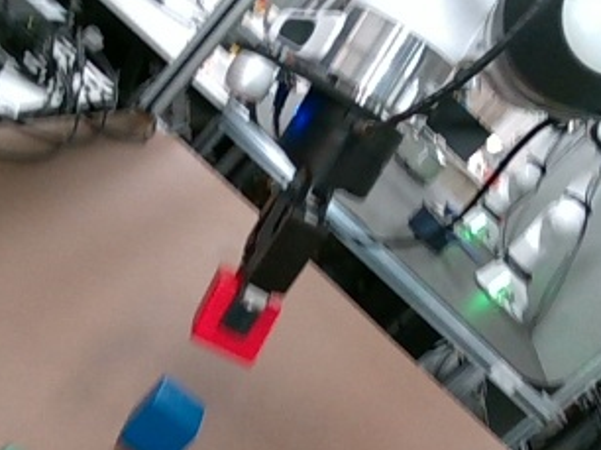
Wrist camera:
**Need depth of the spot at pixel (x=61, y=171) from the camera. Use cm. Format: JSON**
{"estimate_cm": 96.8}

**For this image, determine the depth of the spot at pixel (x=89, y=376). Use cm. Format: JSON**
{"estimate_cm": 68.0}

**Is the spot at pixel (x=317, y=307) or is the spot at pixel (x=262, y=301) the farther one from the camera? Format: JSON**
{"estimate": "spot at pixel (x=317, y=307)"}

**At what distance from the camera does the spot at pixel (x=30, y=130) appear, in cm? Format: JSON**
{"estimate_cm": 100.0}

